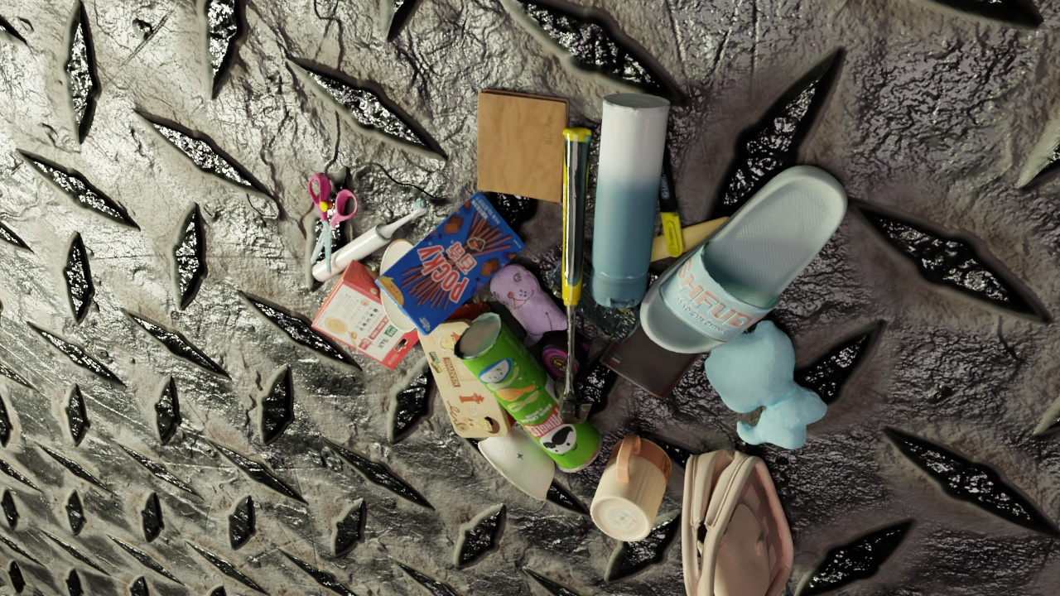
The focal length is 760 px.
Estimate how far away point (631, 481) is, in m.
0.92
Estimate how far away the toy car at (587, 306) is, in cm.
87.5
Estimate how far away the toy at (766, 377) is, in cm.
84.6
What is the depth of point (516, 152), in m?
0.81
